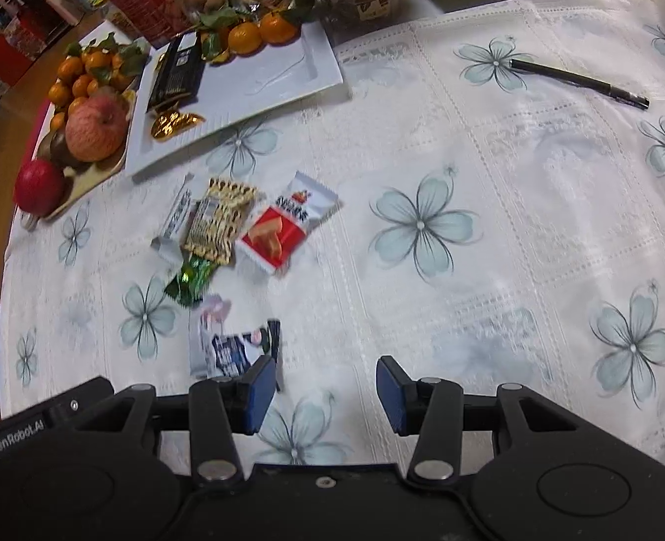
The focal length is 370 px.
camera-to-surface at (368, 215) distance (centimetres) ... 27.6
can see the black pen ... Yes
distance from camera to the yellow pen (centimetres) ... Not found
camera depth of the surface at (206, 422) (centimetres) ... 7.1
